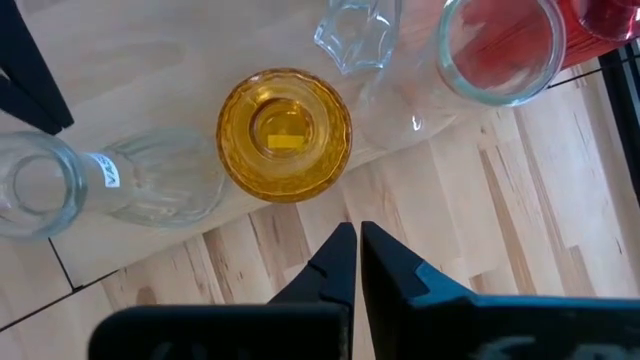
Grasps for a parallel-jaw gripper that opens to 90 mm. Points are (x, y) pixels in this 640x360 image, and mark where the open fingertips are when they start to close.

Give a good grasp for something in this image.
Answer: [[213, 175], [359, 104]]

